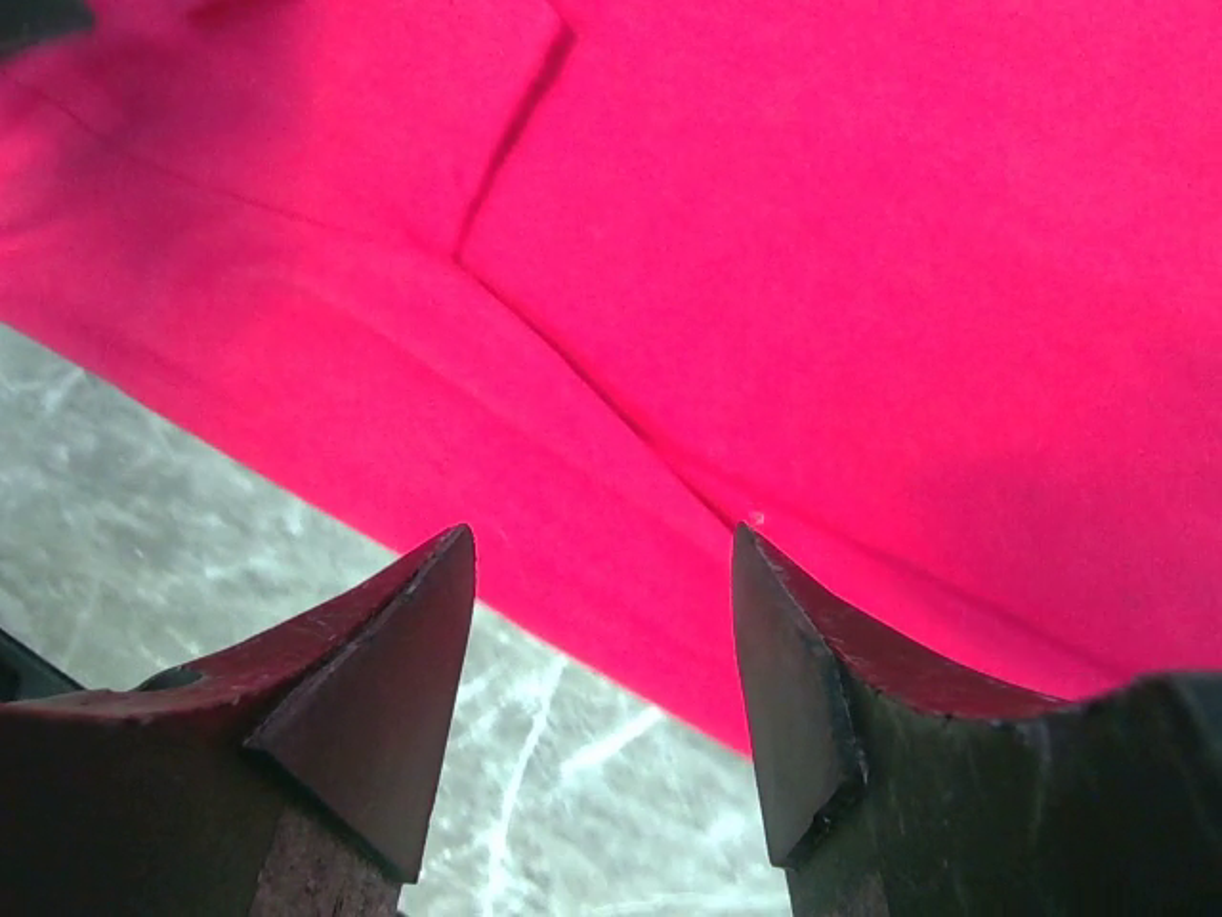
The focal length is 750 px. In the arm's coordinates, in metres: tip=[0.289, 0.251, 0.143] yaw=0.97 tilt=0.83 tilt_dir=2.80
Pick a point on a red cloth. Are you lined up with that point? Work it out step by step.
Red cloth: pixel (608, 281)
Going straight down, the gripper lands at: (709, 478)
Offset right in the picture ≈ -0.037 m
Offset up in the picture ≈ 0.070 m
Picture right, in the arm's axes = (cos(yaw), sin(yaw)) = (cos(0.97), sin(0.97)) = (0.565, 0.825)
Picture up, in the arm's axes = (-sin(yaw), cos(yaw)) = (-0.825, 0.565)
Move = offset right * picture right + offset up * picture up = -0.037 * (0.565, 0.825) + 0.070 * (-0.825, 0.565) = (-0.079, 0.009) m
Target = tip + move = (0.289, 0.251) + (-0.079, 0.009) = (0.210, 0.260) m
Distance to move = sqrt((-0.079)^2 + 0.009^2) = 0.080 m
Lined up (within 0.02 m)? 0.080 >= 0.02, so no
